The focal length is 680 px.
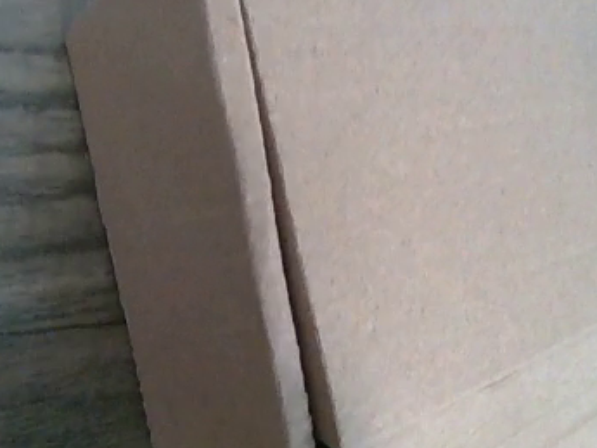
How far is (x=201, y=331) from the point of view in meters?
0.116

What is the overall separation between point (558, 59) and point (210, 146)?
0.093 meters

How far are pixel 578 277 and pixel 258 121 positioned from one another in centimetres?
9.3

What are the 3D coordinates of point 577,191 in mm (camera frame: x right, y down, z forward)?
(62, -7, 161)

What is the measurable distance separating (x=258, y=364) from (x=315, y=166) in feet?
0.104

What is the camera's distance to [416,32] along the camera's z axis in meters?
0.127

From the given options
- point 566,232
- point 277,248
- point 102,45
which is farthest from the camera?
point 566,232

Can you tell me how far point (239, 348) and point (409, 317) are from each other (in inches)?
1.20

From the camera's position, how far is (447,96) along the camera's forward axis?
0.131 meters

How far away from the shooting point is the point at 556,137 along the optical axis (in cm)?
15.7

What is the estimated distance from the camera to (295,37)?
10.8 cm

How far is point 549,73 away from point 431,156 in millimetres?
47

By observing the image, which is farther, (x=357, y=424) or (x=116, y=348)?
(x=116, y=348)

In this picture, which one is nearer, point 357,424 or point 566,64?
point 357,424

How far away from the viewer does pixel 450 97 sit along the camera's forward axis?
13.2 cm

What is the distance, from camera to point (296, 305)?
0.342ft

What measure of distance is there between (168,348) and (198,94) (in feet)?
0.164

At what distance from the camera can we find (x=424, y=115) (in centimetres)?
12.7

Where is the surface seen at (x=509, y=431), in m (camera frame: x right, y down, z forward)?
(0.042, 0.042, 0.137)

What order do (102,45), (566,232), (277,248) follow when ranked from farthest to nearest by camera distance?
(566,232)
(102,45)
(277,248)

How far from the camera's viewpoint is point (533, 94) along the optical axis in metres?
0.152

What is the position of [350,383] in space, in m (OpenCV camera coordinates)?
(0.008, 0.025, 0.107)

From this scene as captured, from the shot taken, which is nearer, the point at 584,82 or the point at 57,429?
the point at 57,429
